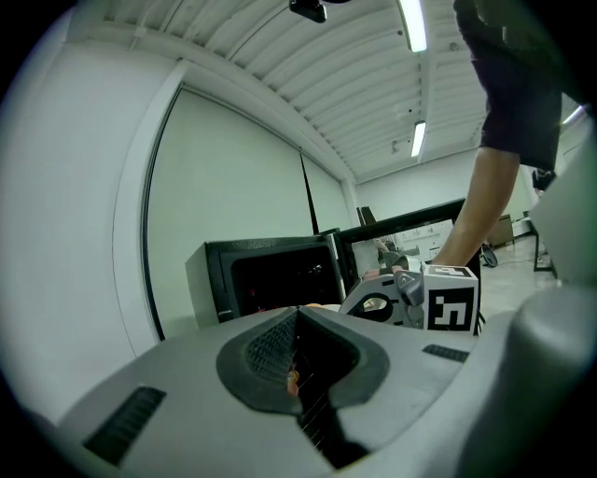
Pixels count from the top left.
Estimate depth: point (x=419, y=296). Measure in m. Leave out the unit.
0.14
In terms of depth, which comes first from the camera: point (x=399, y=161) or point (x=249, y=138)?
point (x=249, y=138)
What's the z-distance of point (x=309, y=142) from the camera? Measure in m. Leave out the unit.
2.09
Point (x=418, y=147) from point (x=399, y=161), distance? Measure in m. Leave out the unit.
1.19
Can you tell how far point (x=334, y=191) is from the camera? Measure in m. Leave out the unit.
3.09
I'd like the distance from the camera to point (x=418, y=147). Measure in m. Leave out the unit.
2.22
